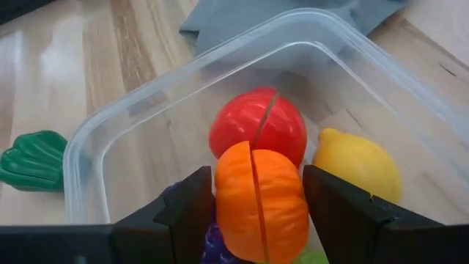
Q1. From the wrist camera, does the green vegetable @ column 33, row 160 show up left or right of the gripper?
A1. Confirmed: left.

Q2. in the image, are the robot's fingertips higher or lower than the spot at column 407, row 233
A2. The robot's fingertips are higher in the image.

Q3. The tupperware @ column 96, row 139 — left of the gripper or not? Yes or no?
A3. Yes

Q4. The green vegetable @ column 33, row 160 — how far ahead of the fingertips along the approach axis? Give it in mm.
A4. About 61mm along the axis.

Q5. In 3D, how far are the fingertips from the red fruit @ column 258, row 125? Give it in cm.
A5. 2.9cm away.

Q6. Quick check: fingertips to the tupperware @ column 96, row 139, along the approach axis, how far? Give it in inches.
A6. 1.1in from the fingertips.

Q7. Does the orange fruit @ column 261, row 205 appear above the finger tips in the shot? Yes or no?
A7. No.

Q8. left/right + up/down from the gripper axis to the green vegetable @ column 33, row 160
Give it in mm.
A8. Move the gripper 161mm to the left and 25mm down.

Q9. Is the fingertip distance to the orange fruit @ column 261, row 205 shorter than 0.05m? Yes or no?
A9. Yes

